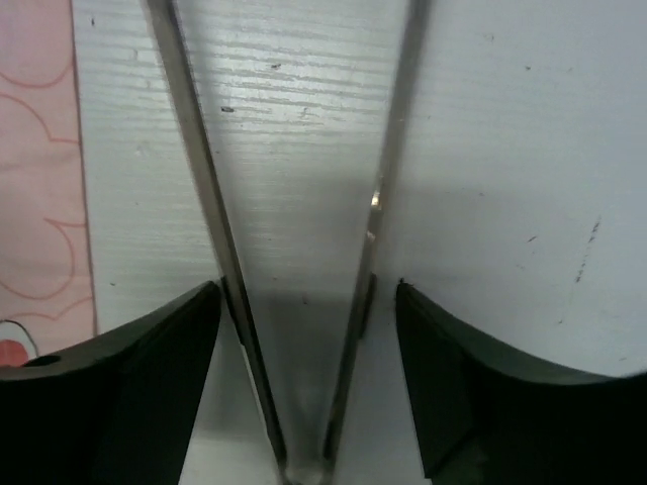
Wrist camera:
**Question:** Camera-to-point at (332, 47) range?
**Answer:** 131mm

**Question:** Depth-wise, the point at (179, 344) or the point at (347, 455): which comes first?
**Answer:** The point at (179, 344)

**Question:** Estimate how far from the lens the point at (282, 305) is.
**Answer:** 151mm

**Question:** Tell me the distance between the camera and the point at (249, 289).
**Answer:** 150mm

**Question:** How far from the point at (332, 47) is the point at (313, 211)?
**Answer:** 55mm

